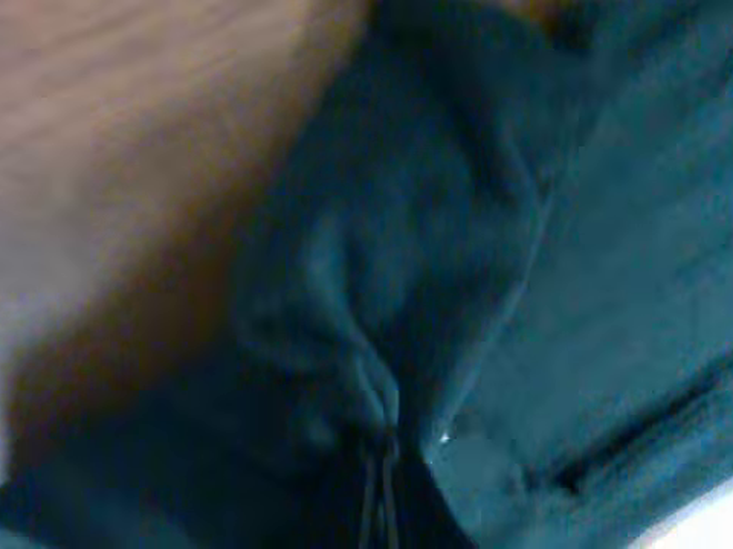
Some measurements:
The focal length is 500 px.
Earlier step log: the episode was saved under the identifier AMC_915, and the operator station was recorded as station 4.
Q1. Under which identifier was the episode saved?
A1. AMC_915

Q2. How far back from the spot at <150, 118> is the spot at <159, 342> along the optical axis?
A2. Approx. 2.1 centimetres

Q3. how far away is the spot at <703, 134> from the camera in this shot
A3. Approx. 17.9 centimetres

Q4. How far is the point at <582, 229> away from the spot at <150, 118>?
A4. Approx. 14.3 centimetres

Q5. What's the camera's distance to the point at <582, 229>?
A5. Approx. 17.7 centimetres

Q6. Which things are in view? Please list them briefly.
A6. Dark teal fabric, a brownish surface

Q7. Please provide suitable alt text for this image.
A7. Blurry close-up of folded dark teal fabric on a brown surface.

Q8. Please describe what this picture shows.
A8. The picture is a blurry close view of crumpled dark teal fabric lying against a brownish surface, with a bright white area at the lower right corner.

